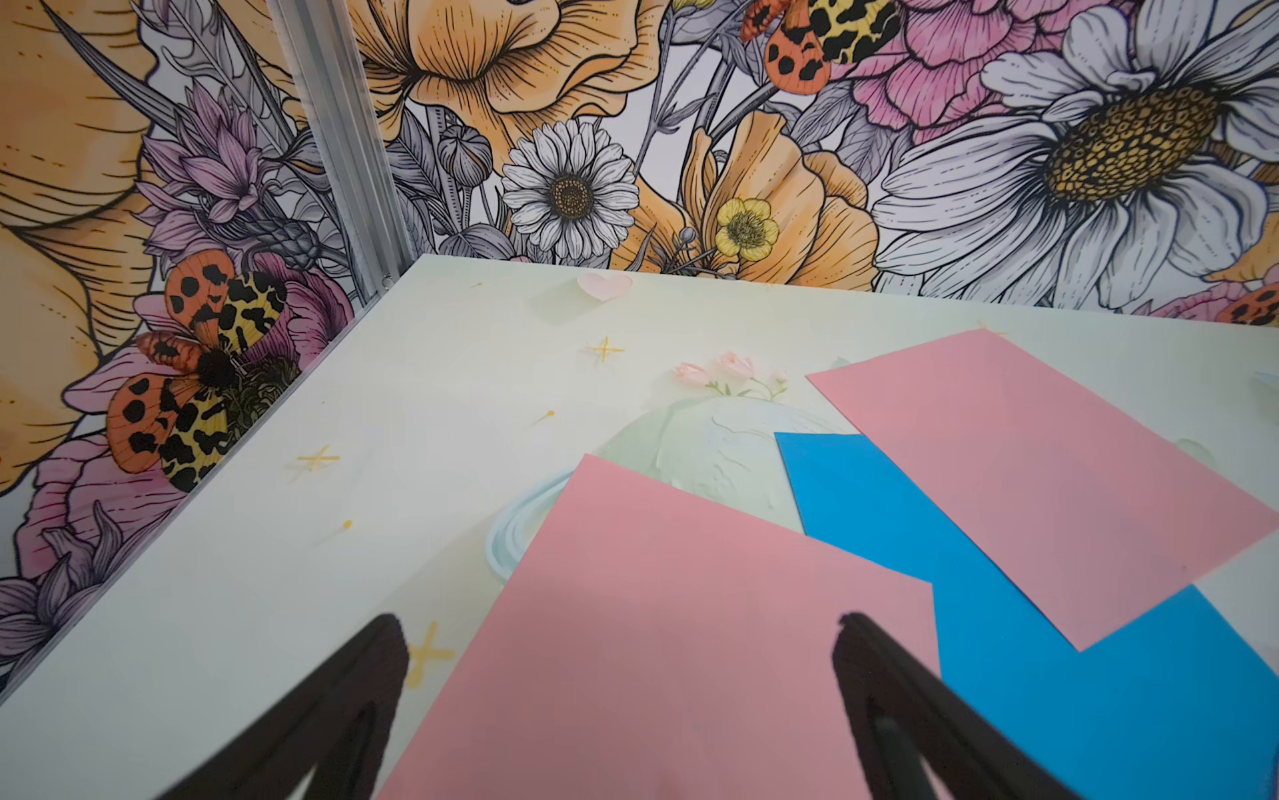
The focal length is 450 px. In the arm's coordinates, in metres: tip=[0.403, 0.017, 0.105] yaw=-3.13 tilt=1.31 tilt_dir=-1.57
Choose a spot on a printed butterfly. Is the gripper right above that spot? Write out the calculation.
Printed butterfly: pixel (166, 412)
Where the gripper would land: (617, 756)
Error right in the image ≈ -0.264 m
Error up in the image ≈ 0.150 m
Image right, in the arm's axes = (cos(yaw), sin(yaw)) = (cos(-3.13), sin(-3.13)) = (-1.000, -0.012)
Image up, in the arm's axes = (-sin(yaw), cos(yaw)) = (0.012, -1.000)
Move = error right * image right + error up * image up = -0.264 * (-1.000, -0.012) + 0.150 * (0.012, -1.000) = (0.266, -0.147) m
New position = tip + move = (0.403, 0.017) + (0.266, -0.147) = (0.669, -0.130) m
Length of the move = sqrt(0.266^2 + (-0.147)^2) = 0.304 m
Lined up (within 0.02 m)? 0.304 >= 0.02, so no
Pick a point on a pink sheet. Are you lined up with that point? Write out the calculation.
Pink sheet: pixel (1094, 512)
Where the gripper would land: (617, 756)
Error right in the image ≈ 0.264 m
Error up in the image ≈ 0.103 m
Image right, in the arm's axes = (cos(yaw), sin(yaw)) = (cos(-3.13), sin(-3.13)) = (-1.000, -0.012)
Image up, in the arm's axes = (-sin(yaw), cos(yaw)) = (0.012, -1.000)
Move = error right * image right + error up * image up = 0.264 * (-1.000, -0.012) + 0.103 * (0.012, -1.000) = (-0.263, -0.106) m
New position = tip + move = (0.403, 0.017) + (-0.263, -0.106) = (0.140, -0.089) m
Length of the move = sqrt((-0.263)^2 + (-0.106)^2) = 0.284 m
Lined up (within 0.02 m)? 0.284 >= 0.02, so no
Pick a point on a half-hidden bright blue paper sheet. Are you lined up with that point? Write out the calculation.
Half-hidden bright blue paper sheet: pixel (1148, 715)
Where the gripper would land: (617, 756)
Error right in the image ≈ 0.214 m
Error up in the image ≈ 0.015 m
Image right, in the arm's axes = (cos(yaw), sin(yaw)) = (cos(-3.13), sin(-3.13)) = (-1.000, -0.012)
Image up, in the arm's axes = (-sin(yaw), cos(yaw)) = (0.012, -1.000)
Move = error right * image right + error up * image up = 0.214 * (-1.000, -0.012) + 0.015 * (0.012, -1.000) = (-0.214, -0.018) m
New position = tip + move = (0.403, 0.017) + (-0.214, -0.018) = (0.189, -0.001) m
Length of the move = sqrt((-0.214)^2 + (-0.018)^2) = 0.215 m
Lined up (within 0.02 m)? 0.215 >= 0.02, so no
